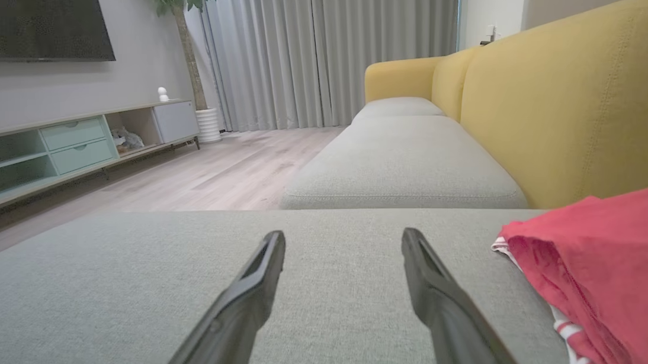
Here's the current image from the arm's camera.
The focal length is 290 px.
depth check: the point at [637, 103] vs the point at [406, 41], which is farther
the point at [406, 41]
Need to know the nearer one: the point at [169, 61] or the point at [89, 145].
the point at [89, 145]
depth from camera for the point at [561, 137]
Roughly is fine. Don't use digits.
fifty-three centimetres
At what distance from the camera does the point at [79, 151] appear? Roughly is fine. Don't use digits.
one hundred ninety-four centimetres
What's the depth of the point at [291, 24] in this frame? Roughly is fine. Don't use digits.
three hundred fifty-five centimetres
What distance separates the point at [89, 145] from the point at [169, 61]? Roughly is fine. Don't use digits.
one hundred fifty-four centimetres
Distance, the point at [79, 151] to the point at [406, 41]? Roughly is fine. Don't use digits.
three hundred twelve centimetres
